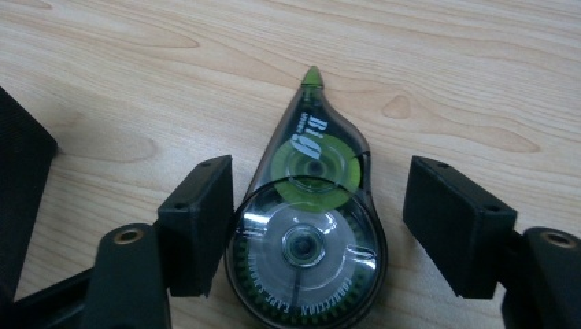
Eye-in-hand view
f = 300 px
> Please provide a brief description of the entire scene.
A correction tape dispenser with a transparent dark casing and green parts lies on a pale surface with a wood-grain pattern. Two black gripper jaws are positioned on either side of it, without closing on it. Part of a black object is visible at the left edge of the image.
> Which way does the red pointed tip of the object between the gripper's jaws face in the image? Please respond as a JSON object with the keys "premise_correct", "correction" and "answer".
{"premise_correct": false, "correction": "The pointed tip is green, not red.", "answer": "It faces the top of the image."}
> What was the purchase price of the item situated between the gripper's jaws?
The photo does not reveal its price.
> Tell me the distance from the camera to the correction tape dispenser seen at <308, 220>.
about 9.3 cm
